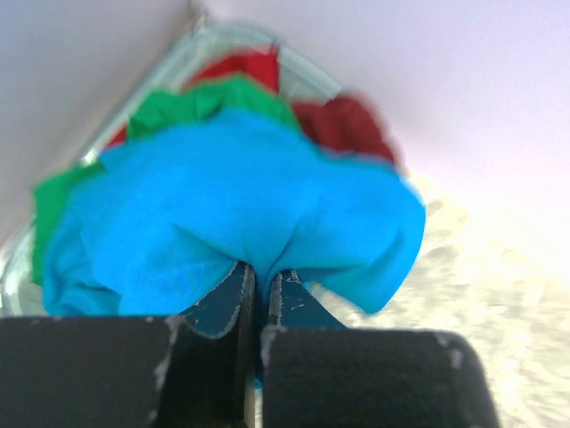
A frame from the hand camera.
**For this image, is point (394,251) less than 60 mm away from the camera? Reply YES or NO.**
NO

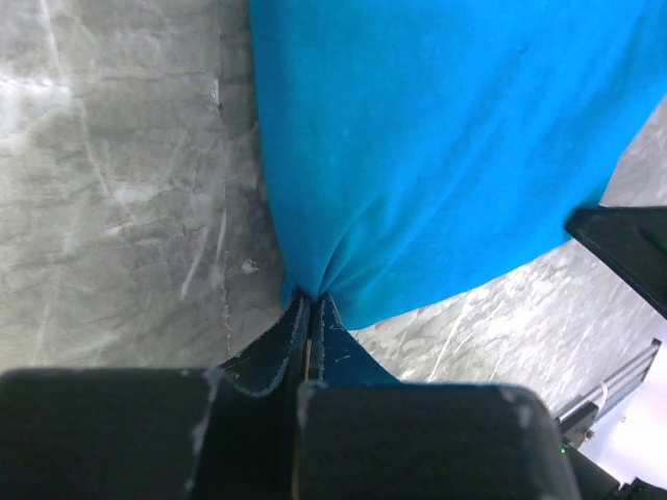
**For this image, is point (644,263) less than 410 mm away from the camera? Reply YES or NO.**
YES

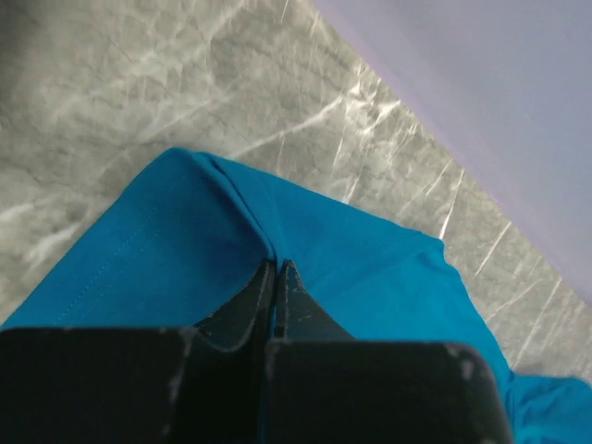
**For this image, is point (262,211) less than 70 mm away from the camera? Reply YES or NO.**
NO

